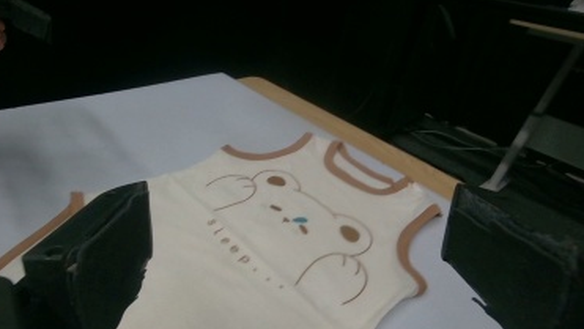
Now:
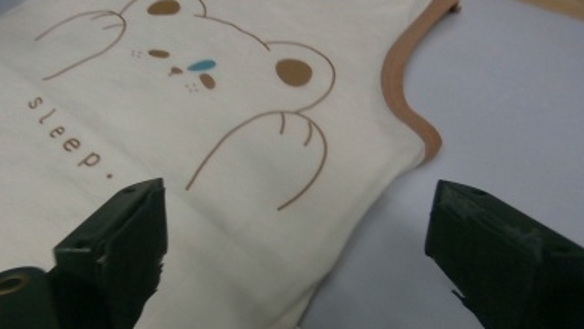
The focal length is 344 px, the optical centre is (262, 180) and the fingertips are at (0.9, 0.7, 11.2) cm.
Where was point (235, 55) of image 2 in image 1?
[317, 217]
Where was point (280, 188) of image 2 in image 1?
[343, 293]
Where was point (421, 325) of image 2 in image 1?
out of view
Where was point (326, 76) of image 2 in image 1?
[367, 239]
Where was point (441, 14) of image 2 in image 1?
[431, 217]
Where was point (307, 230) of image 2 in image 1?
[357, 317]
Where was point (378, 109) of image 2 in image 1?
[394, 263]
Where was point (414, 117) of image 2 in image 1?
[413, 270]
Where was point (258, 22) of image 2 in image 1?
[330, 201]
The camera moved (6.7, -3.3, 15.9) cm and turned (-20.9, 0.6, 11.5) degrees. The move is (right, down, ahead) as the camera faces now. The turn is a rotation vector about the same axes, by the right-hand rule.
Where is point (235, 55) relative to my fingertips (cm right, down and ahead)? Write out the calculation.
Same point in image 1: (317, 217)
Lens distortion: small
Corrected for the turn = (317, 217) rotated by (20.9, -0.6, -11.5) degrees = (309, 78)
Parallax in x = 309 - 235 = 74 px
Pixels from centre = 309 - 262 = 47 px
Depth = (focal length * move right - pixels from centre * move ahead) / parallax = (344 * 6.7 - 47 * 15.9) / 74 = (2304.8 - 747.3) / 74 = 1557.5 / 74 = 21.0 cm
Right of the camera = (x - centre x) * depth / focal length = (235 - 262) * 21.0 / 344 = -1.6 cm
Down from the camera = (y - centre y) * depth / focal length = (55 - 180) * 21.0 / 344 = -7.6 cm
Offset = (right, down, depth) - fingertips = (-1.6, -7.6, 21.0) - (0.9, 0.7, 11.2) = (-2.5, -8.3, 9.8) cm
Would closing now pinch that exact spot? no
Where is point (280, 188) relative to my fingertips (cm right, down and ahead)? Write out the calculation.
Same point in image 1: (343, 293)
Lens distortion: small
Corrected for the turn = (343, 293) rotated by (20.9, -0.6, -11.5) degrees = (344, 147)
Parallax in x = 344 - 280 = 64 px
Pixels from centre = 344 - 262 = 82 px
Depth = (focal length * move right - pixels from centre * move ahead) / parallax = (344 * 6.7 - 82 * 15.9) / 64 = (2304.8 - 1303.8) / 64 = 1001 / 64 = 15.6 cm
Right of the camera = (x - centre x) * depth / focal length = (280 - 262) * 15.6 / 344 = 0.8 cm
Down from the camera = (y - centre y) * depth / focal length = (188 - 180) * 15.6 / 344 = 0.4 cm
Offset = (right, down, depth) - fingertips = (0.8, 0.4, 15.6) - (0.9, 0.7, 11.2) = (-0.1, -0.3, 4.4) cm
Would closing now pinch that exact spot? no
